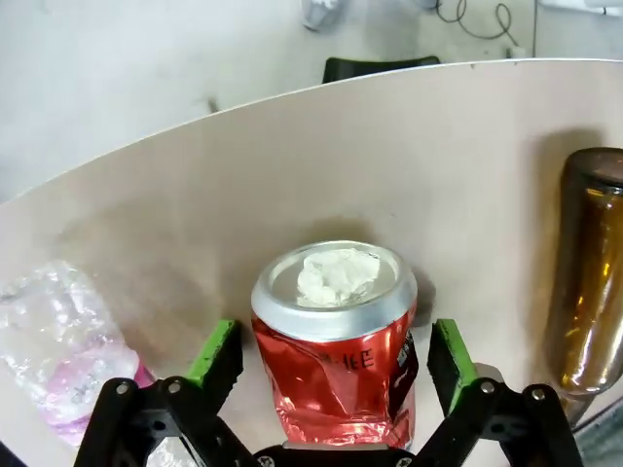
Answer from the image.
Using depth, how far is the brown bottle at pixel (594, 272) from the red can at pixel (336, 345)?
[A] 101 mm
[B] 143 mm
A

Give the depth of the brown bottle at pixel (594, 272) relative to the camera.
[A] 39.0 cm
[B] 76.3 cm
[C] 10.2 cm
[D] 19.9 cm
C

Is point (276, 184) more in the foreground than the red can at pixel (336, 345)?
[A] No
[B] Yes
A

